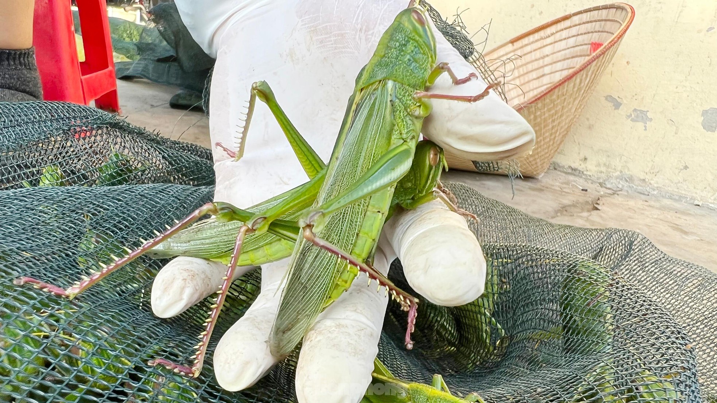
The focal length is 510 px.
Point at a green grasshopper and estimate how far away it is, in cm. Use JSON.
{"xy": [409, 390], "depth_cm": 12.9}
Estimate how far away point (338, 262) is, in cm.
13.8
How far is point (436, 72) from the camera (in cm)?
15.1
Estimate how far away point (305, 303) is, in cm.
13.5
